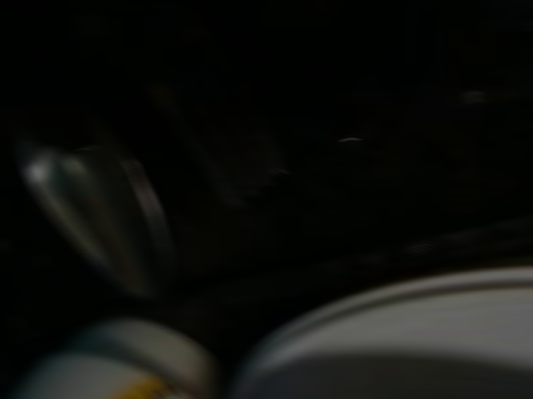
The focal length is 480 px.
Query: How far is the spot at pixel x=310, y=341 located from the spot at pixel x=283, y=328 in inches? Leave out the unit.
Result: 0.4
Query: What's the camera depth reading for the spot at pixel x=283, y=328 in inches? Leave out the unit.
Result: 5.2
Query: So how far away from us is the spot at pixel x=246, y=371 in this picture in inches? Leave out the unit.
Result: 5.4
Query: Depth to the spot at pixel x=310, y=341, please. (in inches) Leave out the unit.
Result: 4.9
